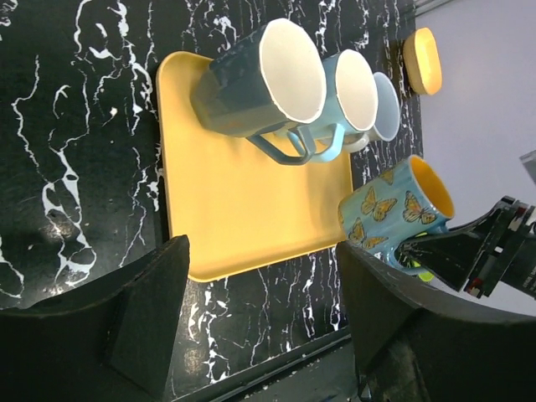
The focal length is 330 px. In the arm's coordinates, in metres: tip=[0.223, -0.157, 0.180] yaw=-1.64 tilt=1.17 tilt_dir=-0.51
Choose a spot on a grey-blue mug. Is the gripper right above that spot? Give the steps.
Grey-blue mug: pixel (265, 87)
Where the gripper would land: (120, 243)
Gap right in the image ≈ 0.054 m
Gap up in the image ≈ 0.116 m
Image right, in the arm's axes = (cos(yaw), sin(yaw)) = (cos(-1.64), sin(-1.64)) = (-0.069, -0.998)
Image up, in the arm's axes = (-sin(yaw), cos(yaw)) = (0.998, -0.069)
Move = gap right × image right + gap up × image up = 0.054 × (-0.069, -0.998) + 0.116 × (0.998, -0.069) = (0.112, -0.062) m
Goal = tip + move = (0.223, -0.157) + (0.112, -0.062) = (0.335, -0.219) m
Distance to move = √(0.112² + (-0.062)²) = 0.128 m
Lined up (within 0.02 m)? 0.128 ≥ 0.02, so no
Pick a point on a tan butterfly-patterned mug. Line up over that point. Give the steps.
Tan butterfly-patterned mug: pixel (406, 203)
Where the gripper would land: (120, 243)
Gap right in the image ≈ 0.249 m
Gap up in the image ≈ 0.046 m
Image right, in the arm's axes = (cos(yaw), sin(yaw)) = (cos(-1.64), sin(-1.64)) = (-0.069, -0.998)
Image up, in the arm's axes = (-sin(yaw), cos(yaw)) = (0.998, -0.069)
Move = gap right × image right + gap up × image up = 0.249 × (-0.069, -0.998) + 0.046 × (0.998, -0.069) = (0.029, -0.252) m
Goal = tip + move = (0.223, -0.157) + (0.029, -0.252) = (0.252, -0.409) m
Distance to move = √(0.029² + (-0.252)²) = 0.254 m
Already lined up (within 0.02 m)? 0.254 ≥ 0.02, so no
